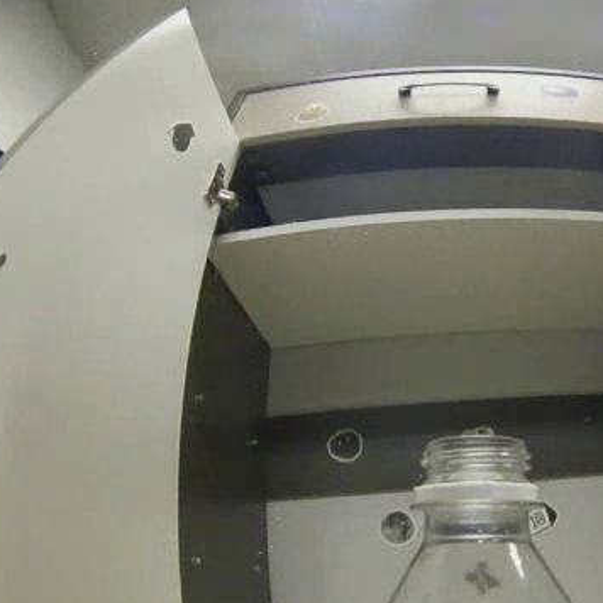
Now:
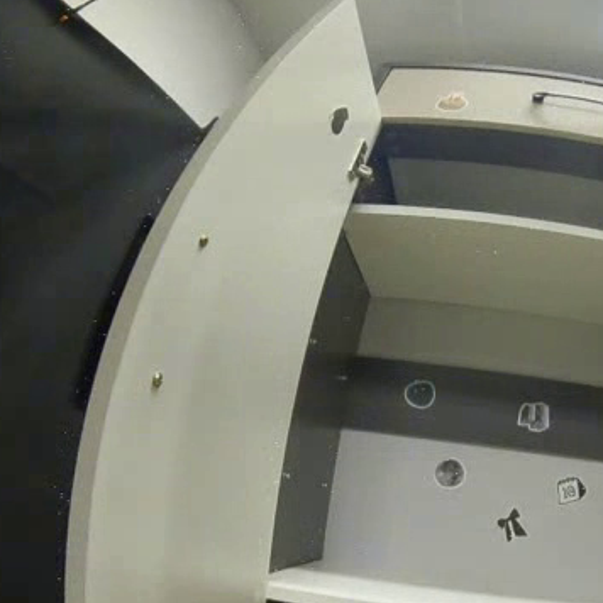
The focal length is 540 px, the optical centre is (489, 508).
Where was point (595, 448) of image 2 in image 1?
[555, 464]
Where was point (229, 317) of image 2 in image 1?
[56, 352]
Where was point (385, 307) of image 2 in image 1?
[288, 357]
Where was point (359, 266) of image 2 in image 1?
[246, 311]
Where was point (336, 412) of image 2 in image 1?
[254, 484]
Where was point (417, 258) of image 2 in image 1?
[306, 287]
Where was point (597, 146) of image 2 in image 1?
[477, 127]
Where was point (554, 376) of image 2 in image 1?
[490, 395]
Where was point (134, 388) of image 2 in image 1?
out of view
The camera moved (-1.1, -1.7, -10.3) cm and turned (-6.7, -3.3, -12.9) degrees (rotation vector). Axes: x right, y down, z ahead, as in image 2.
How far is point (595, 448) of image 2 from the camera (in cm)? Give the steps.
Match in image 1: (555, 464)
Lens distortion: too large to triangulate
Depth by eye ≈ 70.7 cm
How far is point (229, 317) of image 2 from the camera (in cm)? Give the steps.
Match in image 1: (56, 352)
Lens distortion: too large to triangulate
Depth by eye ≈ 29.0 cm
